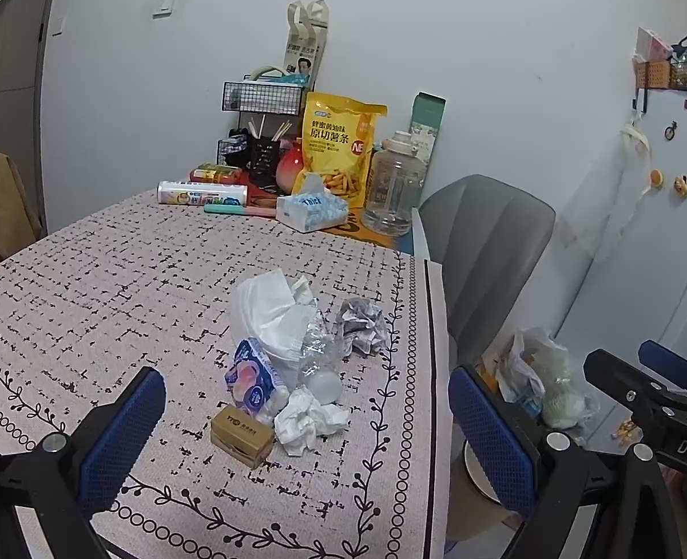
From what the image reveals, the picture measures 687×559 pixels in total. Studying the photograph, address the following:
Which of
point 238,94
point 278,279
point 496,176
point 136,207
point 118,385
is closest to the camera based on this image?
point 118,385

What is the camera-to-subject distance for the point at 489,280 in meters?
0.908

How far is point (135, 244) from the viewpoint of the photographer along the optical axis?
1.692ft

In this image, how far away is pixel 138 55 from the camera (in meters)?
1.021

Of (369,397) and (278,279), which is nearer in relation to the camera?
(369,397)

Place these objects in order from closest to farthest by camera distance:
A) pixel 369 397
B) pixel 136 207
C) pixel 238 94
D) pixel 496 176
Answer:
pixel 369 397, pixel 136 207, pixel 238 94, pixel 496 176

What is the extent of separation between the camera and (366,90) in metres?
1.013

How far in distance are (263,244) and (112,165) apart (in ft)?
3.820

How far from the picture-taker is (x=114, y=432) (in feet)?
0.232

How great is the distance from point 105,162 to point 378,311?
58.39 inches

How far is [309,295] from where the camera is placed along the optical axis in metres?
0.383

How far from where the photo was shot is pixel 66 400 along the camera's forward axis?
23.8 centimetres

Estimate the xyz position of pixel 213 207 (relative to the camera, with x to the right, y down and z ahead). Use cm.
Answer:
(-27.3, -15.3, 69.6)

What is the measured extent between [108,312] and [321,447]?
29.8 centimetres

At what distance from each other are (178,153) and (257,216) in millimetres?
742

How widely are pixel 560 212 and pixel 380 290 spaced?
0.919 m

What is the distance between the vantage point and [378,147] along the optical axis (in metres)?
1.039

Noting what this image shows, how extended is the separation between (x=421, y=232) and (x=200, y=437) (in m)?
0.741

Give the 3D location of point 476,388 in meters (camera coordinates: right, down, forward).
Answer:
(0.043, 0.034, 0.103)

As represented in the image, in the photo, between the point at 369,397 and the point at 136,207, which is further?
the point at 136,207

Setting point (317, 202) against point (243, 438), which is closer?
point (243, 438)

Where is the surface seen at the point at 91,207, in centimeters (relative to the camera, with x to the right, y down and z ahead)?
(-121.1, -34.9, 136.0)

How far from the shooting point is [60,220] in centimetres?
142.8
